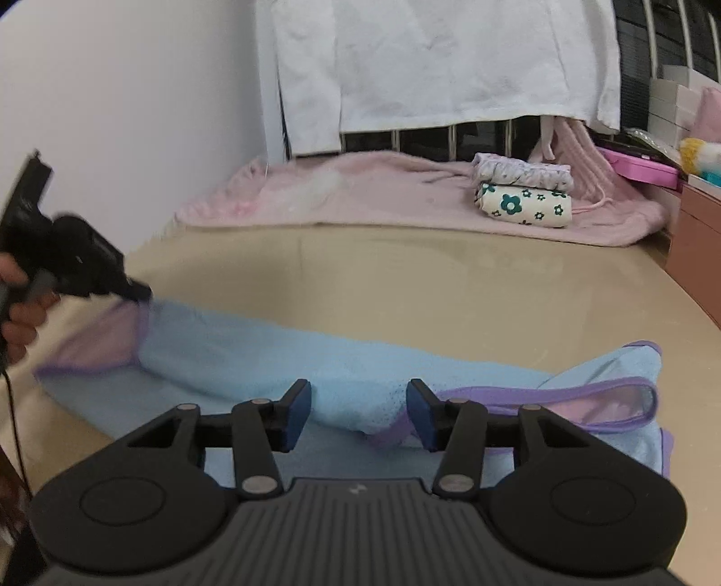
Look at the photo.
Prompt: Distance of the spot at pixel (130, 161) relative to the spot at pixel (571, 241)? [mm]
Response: 738

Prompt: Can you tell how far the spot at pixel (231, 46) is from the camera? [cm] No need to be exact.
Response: 63

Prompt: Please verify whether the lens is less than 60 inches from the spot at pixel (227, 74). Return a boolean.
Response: true

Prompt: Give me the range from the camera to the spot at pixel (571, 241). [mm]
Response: 409

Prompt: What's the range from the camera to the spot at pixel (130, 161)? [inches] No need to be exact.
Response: 18

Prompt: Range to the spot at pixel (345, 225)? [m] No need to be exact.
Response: 0.49

